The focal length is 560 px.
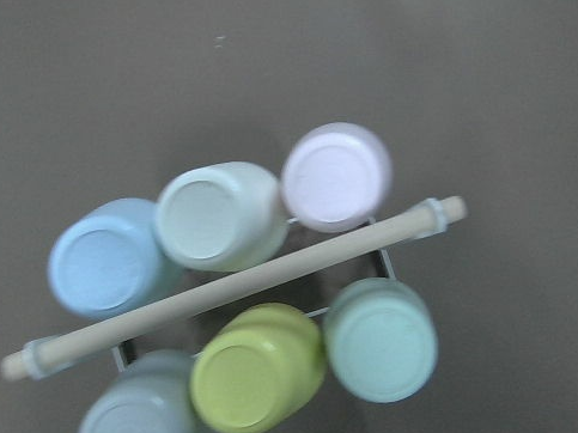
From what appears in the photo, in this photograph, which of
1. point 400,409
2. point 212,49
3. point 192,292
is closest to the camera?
point 192,292

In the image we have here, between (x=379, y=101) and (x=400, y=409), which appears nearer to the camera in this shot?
(x=400, y=409)

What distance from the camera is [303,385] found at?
0.334 m

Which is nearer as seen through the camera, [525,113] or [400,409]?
[400,409]

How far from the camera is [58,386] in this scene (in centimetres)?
44.1

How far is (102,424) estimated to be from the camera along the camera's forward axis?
30.0 cm

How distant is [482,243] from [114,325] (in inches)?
12.36

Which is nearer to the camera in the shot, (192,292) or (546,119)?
(192,292)

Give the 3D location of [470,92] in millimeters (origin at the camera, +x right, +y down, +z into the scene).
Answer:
(160, -109, 492)

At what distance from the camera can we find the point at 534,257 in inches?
18.68

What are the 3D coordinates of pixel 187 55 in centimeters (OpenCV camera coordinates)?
(-8.8, -13.9, 48.4)

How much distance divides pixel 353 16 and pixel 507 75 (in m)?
0.147

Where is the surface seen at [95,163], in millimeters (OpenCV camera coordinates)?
(-162, -44, 467)

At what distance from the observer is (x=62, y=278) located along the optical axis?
0.313 metres

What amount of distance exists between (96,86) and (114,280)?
228mm

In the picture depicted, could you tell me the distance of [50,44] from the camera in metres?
0.480

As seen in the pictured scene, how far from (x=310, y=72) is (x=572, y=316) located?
30.6cm

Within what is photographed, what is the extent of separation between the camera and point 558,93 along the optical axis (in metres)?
0.496

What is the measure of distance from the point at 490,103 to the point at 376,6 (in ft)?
0.433

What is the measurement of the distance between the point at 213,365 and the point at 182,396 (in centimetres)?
3.0

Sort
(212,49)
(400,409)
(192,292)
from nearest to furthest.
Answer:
(192,292), (400,409), (212,49)

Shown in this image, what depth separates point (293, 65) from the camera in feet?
1.599

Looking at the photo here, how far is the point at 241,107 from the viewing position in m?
0.480
